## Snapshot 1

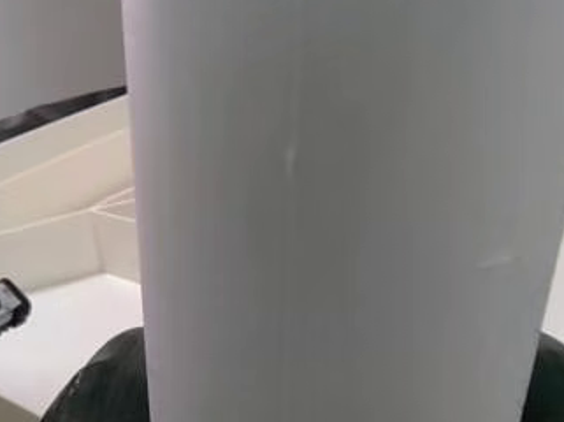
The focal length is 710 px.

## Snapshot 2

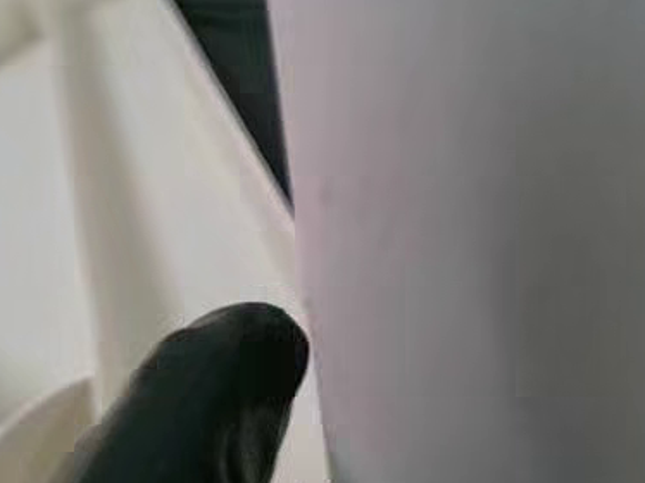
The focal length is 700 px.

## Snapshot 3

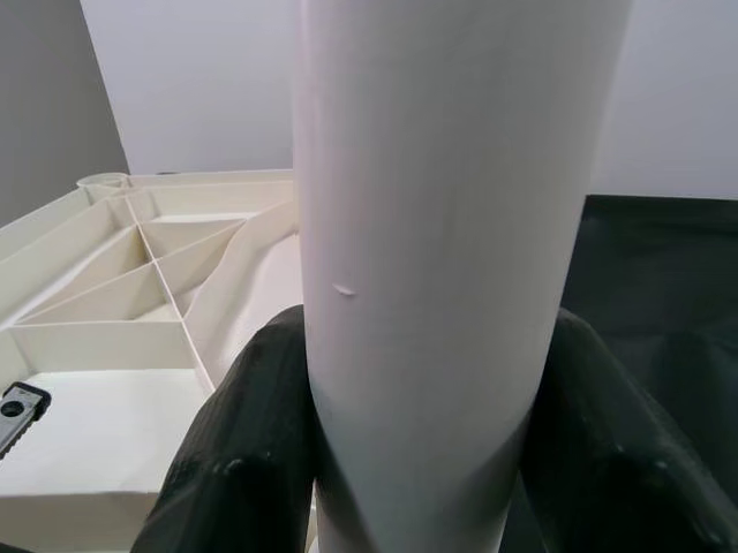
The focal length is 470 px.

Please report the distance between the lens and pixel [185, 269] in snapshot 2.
About 221 mm from the camera.
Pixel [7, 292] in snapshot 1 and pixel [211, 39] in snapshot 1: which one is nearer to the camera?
It looks like pixel [211, 39] in snapshot 1 is nearer.
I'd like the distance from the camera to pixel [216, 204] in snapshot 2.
I'd say 251 mm.
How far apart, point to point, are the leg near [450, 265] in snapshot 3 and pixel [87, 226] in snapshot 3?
They're about 462 mm apart.
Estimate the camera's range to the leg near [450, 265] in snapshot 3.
52 mm, roughly.
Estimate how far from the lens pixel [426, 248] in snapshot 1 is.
Depth: 53 mm.
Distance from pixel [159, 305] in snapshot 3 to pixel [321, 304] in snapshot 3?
Around 316 mm, point to point.
